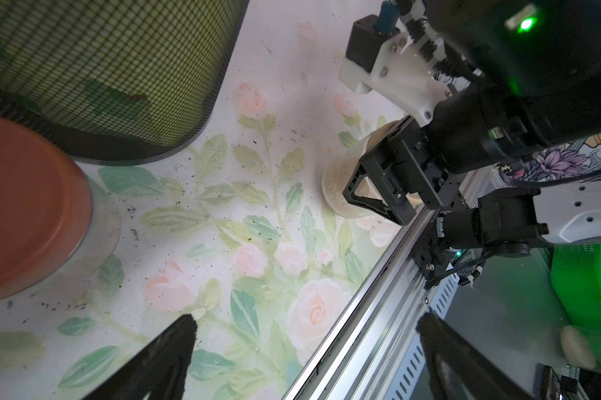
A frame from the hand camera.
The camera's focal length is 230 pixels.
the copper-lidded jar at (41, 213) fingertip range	140 mm
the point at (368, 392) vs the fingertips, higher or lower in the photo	lower
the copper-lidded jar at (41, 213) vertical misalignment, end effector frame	31 mm up
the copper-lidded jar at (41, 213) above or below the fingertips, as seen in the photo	above
